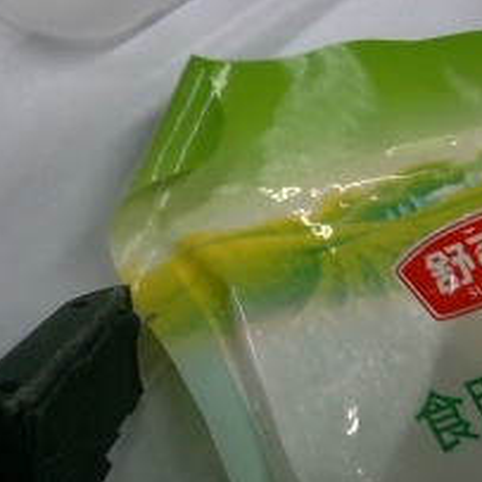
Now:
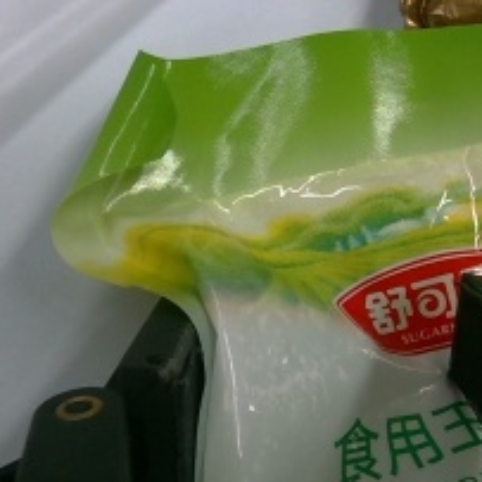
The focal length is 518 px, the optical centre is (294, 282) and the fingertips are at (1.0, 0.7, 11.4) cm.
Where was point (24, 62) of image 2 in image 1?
[230, 41]
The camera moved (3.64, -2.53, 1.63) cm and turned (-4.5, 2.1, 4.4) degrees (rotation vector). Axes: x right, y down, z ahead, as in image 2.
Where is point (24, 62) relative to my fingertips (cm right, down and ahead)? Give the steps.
Match in image 1: (230, 41)
Lens distortion: small
With the camera's turn undone = (230, 41) rotated by (4.5, -2.1, -4.4) degrees = (187, -5)
Parallax in x = 187 - 24 = 163 px
Pixels from centre = 187 - 294 = -107 px
Depth = (focal length * move right - pixels from centre * move ahead) / parallax = (518 * 3.64 - (-107) * 1.63) / 163 = (1885.52 - (-174.41)) / 163 = 2059.93 / 163 = 12.6 cm
Right of the camera = (x - centre x) * depth / focal length = (24 - 294) * 12.6 / 518 = -6.6 cm
Down from the camera = (y - centre y) * depth / focal length = (62 - 282) * 12.6 / 518 = -5.4 cm
Offset = (right, down, depth) - fingertips = (-6.6, -5.4, 12.6) - (1.0, 0.7, 11.4) = (-7.6, -6.1, 1.2) cm
Between the fingers? no
